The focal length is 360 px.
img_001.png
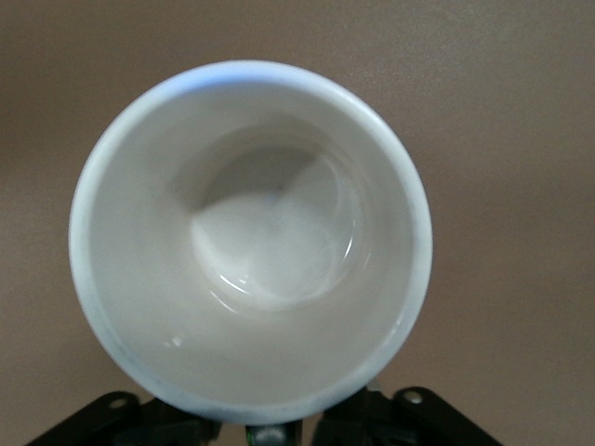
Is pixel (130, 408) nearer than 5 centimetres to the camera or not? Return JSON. {"value": false}
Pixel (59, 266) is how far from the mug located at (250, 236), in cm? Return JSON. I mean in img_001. {"value_cm": 10.5}
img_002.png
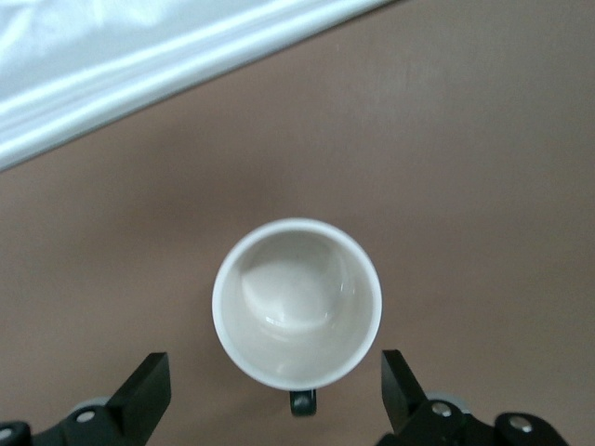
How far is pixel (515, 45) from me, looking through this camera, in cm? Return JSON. {"value_cm": 28.4}
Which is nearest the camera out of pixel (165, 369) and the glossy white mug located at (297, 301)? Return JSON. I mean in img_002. {"value": "pixel (165, 369)"}
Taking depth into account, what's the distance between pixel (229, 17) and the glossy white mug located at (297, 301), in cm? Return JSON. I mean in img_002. {"value_cm": 22.7}
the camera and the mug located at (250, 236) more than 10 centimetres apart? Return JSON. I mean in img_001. {"value": true}
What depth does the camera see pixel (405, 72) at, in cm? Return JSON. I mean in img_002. {"value_cm": 28.4}
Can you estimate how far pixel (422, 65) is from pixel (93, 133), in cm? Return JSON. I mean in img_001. {"value_cm": 16.6}
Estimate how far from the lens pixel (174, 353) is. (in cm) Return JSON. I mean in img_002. {"value_cm": 29.0}
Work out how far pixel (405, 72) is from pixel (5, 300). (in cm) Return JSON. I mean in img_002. {"value_cm": 37.0}
